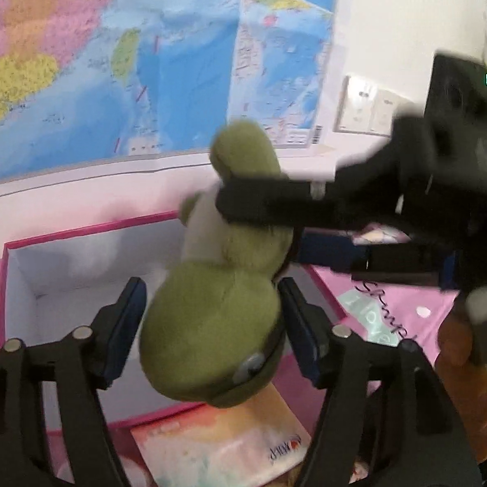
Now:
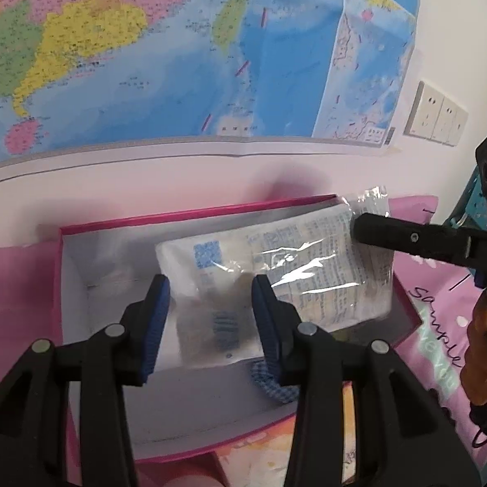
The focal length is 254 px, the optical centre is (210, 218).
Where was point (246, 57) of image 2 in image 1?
[143, 83]
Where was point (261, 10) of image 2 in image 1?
[153, 39]
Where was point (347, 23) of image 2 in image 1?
[247, 32]
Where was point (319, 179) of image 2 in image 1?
hidden
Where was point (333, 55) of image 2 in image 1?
[234, 66]
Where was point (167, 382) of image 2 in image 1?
hidden
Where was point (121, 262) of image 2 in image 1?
[60, 271]
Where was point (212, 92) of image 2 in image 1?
[118, 119]
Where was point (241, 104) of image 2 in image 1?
[145, 125]
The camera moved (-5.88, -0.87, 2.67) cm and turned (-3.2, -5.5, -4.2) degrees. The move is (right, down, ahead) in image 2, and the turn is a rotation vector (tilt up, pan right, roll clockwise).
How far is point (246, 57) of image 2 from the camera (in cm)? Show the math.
In image 1: (143, 83)
Lens distortion: too large to triangulate
Depth by eye ≈ 16.9 cm
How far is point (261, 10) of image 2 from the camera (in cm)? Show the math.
In image 1: (153, 39)
Lens distortion: too large to triangulate
Depth by eye ≈ 14.2 cm
